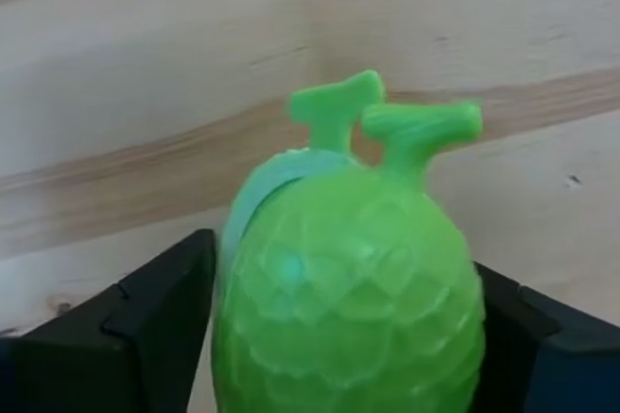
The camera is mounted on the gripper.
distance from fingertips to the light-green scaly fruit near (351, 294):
4.8 cm
